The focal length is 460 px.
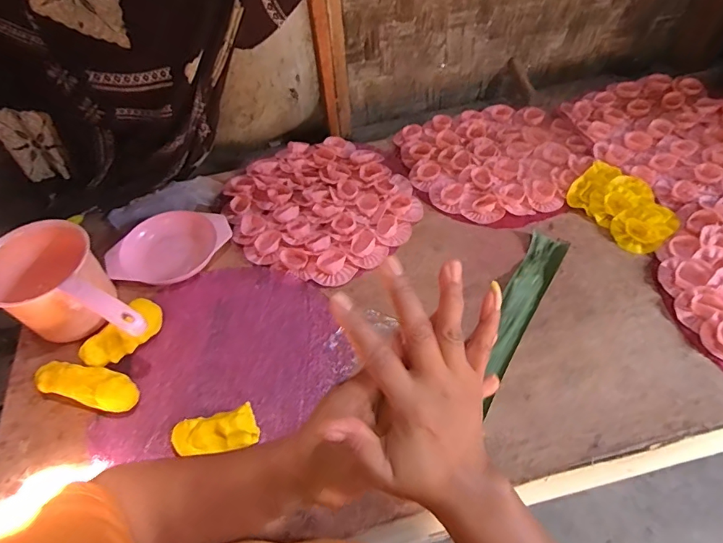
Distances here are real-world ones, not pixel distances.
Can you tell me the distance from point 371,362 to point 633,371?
0.48m

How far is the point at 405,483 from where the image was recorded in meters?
0.28

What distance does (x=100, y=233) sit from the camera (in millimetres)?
808

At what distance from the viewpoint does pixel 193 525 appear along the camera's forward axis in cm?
33.6

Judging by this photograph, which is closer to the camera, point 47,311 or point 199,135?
point 47,311

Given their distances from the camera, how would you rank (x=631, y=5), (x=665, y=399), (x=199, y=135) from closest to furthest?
1. (x=665, y=399)
2. (x=199, y=135)
3. (x=631, y=5)

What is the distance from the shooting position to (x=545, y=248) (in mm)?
718

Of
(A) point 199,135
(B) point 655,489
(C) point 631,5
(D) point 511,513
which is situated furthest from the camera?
(B) point 655,489

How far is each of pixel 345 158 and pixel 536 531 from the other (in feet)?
2.27

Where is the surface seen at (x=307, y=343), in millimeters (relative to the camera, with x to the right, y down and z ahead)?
(-76, 101, 645)

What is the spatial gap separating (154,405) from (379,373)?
44.4 cm

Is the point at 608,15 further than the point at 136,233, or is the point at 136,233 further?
the point at 608,15

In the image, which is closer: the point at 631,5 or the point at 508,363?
the point at 508,363

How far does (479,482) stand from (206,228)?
60.6cm

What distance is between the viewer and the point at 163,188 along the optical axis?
0.84 m

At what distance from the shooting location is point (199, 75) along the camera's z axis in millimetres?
712

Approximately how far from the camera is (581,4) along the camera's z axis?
0.99 meters

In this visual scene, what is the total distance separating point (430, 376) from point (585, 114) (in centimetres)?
82.0

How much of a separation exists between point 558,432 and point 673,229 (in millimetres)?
385

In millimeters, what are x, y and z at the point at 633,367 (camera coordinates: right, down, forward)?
(356, 126, 604)

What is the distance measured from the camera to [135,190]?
0.81m

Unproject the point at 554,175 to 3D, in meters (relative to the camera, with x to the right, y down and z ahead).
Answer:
(0.336, -0.167, 0.802)

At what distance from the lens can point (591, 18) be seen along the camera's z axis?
1.02m
